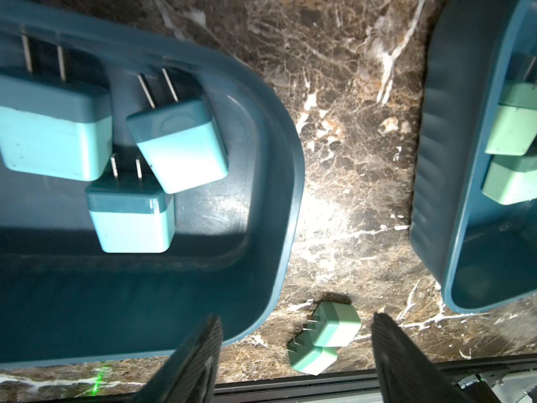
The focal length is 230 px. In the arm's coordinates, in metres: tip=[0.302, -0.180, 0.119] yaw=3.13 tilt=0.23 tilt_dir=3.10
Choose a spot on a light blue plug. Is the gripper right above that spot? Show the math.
Light blue plug: pixel (176, 135)
Going straight down, the gripper lands at: (280, 264)
Error right in the image ~ -0.048 m
Error up in the image ~ 0.061 m
Image right, in the arm's axes = (cos(yaw), sin(yaw)) = (cos(3.13), sin(3.13)) = (-1.000, 0.012)
Image up, in the arm's axes = (-sin(yaw), cos(yaw)) = (-0.012, -1.000)
Move = error right * image right + error up * image up = -0.048 * (-1.000, 0.012) + 0.061 * (-0.012, -1.000) = (0.047, -0.062) m
Target = tip + move = (0.302, -0.180) + (0.047, -0.062) = (0.349, -0.242) m
Length of the move = sqrt(0.047**2 + (-0.062)**2) = 0.078 m
Lined up (within 0.02 m)? 0.078 >= 0.02, so no
